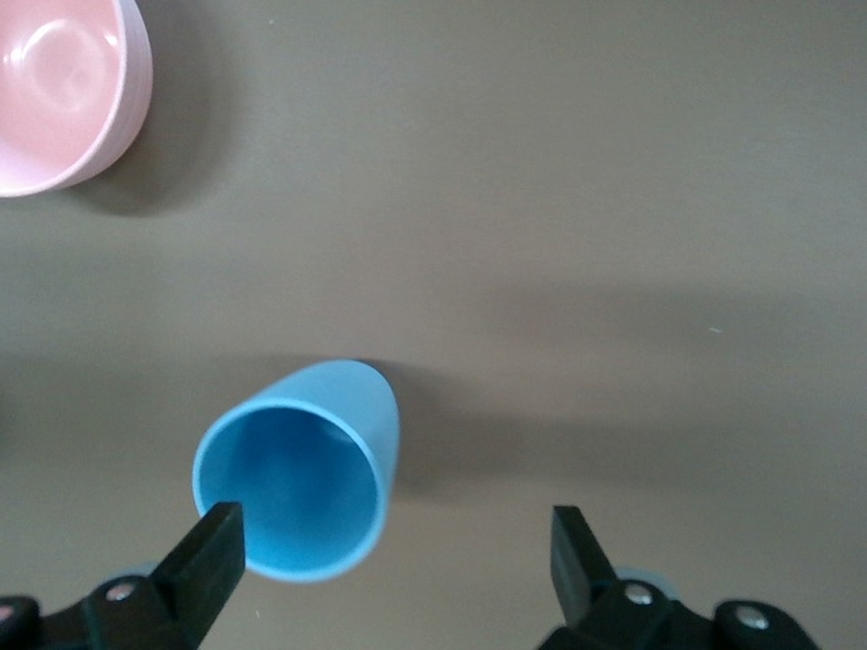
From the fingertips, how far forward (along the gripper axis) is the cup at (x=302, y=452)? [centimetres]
12.2
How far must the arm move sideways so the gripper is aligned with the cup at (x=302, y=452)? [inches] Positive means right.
-2.4
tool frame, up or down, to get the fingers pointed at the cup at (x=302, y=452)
down
